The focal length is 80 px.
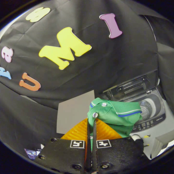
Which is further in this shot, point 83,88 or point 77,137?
point 83,88

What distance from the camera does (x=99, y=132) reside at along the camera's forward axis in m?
0.090

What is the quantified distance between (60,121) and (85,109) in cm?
25.1

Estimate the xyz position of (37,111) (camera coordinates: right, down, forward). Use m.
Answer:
(-0.758, 0.418, 0.961)

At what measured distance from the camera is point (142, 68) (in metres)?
0.686

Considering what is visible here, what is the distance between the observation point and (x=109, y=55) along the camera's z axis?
0.595m

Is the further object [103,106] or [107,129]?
[103,106]

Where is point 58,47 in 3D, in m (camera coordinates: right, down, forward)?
(-0.219, -0.335, 0.474)

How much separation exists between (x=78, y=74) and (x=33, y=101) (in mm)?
871

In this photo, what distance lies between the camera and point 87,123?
0.122 m

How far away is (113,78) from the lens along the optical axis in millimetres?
854

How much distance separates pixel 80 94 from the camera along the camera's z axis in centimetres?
102.7

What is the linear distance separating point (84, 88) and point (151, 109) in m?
0.755

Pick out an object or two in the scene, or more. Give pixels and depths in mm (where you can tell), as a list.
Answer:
- flat grey panel [74,113]: 489 mm
- round metal drum [149,109]: 431 mm
- control panel [148,124]
- grey top-loading washing machine [158,128]
- green polo shirt [119,114]: 133 mm

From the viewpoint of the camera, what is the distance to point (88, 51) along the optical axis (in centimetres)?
54.7

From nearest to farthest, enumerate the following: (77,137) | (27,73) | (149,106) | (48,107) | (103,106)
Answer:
1. (77,137)
2. (103,106)
3. (149,106)
4. (27,73)
5. (48,107)

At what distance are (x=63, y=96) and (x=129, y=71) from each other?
2.935 ft

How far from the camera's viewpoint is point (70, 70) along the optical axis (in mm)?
688
